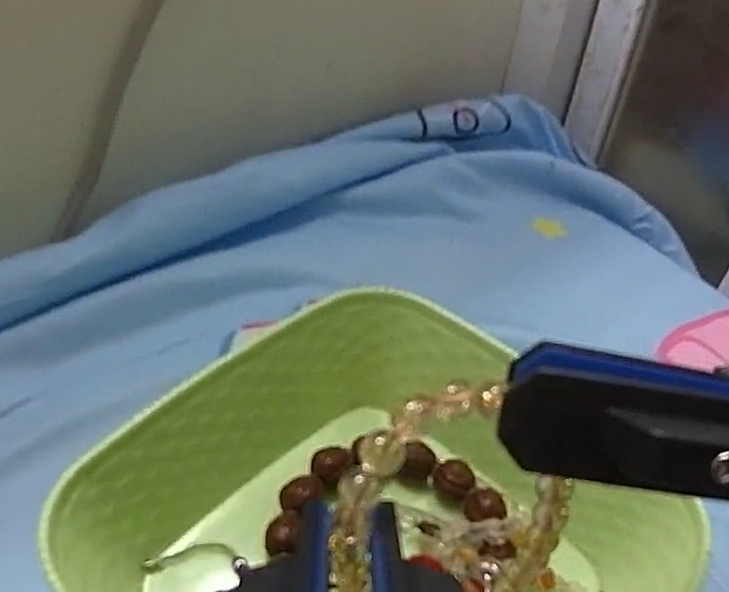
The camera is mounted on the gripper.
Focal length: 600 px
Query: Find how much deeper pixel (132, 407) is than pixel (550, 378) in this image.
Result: around 5.9 inches
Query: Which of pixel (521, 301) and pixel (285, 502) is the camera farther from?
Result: pixel (521, 301)
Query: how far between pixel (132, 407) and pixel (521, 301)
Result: around 8.4 inches
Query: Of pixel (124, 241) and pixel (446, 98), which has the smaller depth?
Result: pixel (124, 241)
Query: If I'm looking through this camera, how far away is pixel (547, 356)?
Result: around 4.1 inches
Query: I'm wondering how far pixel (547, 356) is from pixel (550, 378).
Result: around 0.3 inches
